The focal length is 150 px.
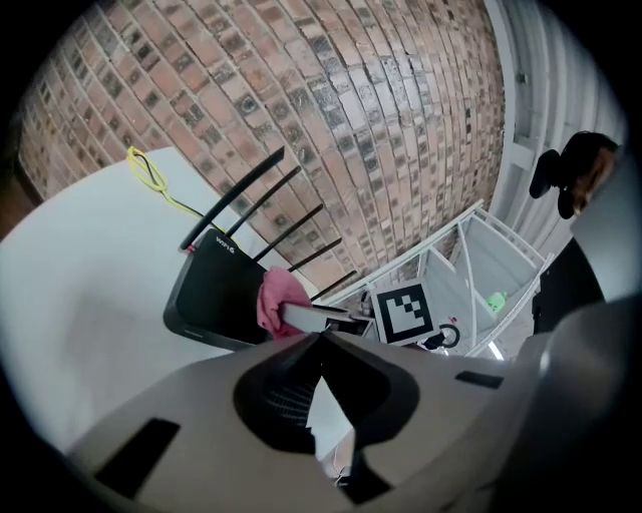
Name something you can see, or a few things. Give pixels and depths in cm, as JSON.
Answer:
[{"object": "cloth", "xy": [276, 300], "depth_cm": 19.7}, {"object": "router", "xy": [216, 291], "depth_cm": 18.0}]

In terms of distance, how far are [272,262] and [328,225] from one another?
0.822ft

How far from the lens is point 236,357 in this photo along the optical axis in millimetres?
60

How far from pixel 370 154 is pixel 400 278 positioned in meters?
0.95

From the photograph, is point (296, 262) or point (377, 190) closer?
point (377, 190)

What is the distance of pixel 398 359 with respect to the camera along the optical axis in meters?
0.06

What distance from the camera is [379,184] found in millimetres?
522

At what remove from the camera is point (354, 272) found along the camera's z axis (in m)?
0.38

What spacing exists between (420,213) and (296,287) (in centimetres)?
77.4

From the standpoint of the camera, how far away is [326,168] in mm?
435

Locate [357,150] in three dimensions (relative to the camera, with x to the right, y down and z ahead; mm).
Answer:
(120, -331, 420)

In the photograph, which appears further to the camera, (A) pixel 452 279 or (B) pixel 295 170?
(A) pixel 452 279

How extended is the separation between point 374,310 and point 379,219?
573 millimetres

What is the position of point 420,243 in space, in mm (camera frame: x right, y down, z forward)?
(589, -62, 788)

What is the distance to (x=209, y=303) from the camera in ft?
0.52

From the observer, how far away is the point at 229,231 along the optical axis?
26.8cm

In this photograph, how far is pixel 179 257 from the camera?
18.7 cm

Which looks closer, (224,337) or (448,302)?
(224,337)
